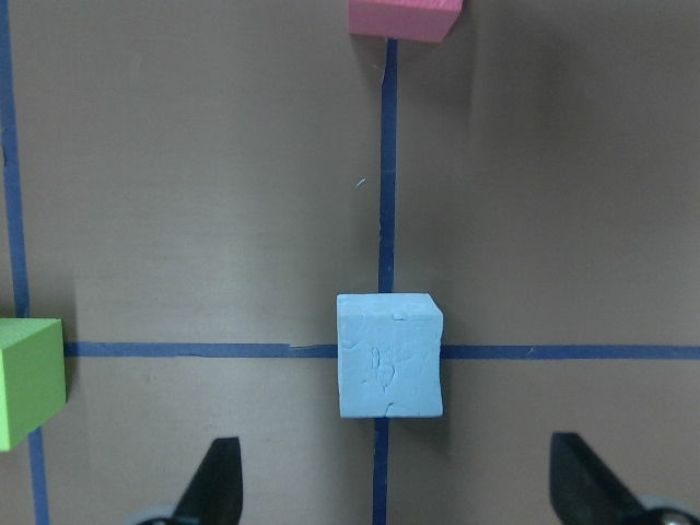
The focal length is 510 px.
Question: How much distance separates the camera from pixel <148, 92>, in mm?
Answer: 319

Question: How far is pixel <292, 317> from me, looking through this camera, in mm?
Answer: 343

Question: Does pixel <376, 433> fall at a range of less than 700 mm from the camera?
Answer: Yes

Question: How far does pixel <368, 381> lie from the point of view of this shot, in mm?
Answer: 288

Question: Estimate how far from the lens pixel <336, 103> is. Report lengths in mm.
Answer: 322

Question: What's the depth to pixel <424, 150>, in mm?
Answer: 327

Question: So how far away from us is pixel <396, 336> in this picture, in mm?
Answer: 285

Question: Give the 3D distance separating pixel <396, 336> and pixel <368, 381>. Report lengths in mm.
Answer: 31

